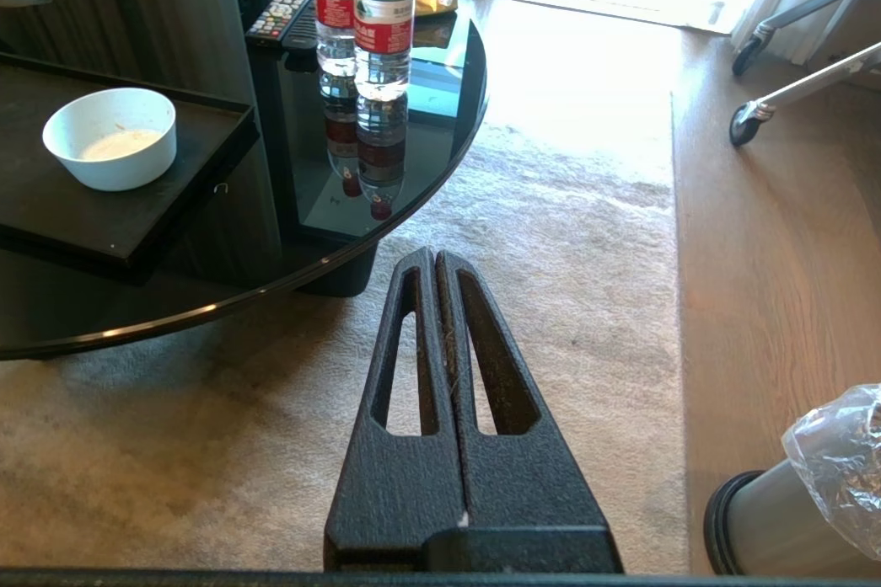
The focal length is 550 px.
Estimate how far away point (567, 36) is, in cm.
162.1
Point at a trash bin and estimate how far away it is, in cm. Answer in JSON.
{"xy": [830, 504], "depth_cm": 52.4}
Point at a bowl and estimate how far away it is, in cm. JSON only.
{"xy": [110, 130], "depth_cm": 56.7}
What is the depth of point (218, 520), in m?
0.743
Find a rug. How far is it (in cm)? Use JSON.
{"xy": [144, 453], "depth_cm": 80.1}
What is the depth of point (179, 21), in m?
0.755
